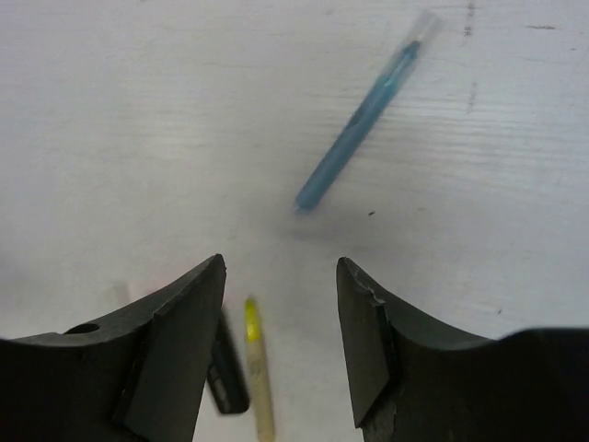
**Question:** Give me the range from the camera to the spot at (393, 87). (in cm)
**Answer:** The depth is 19.4 cm.

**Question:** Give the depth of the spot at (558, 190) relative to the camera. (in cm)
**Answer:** Looks like 18.0 cm.

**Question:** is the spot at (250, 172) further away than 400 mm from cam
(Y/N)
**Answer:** N.

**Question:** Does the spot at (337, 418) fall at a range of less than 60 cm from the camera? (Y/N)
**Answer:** Y.

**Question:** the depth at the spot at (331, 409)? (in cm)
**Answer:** Close to 23.7 cm.

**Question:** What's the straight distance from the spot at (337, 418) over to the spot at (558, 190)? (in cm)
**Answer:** Close to 18.8 cm.

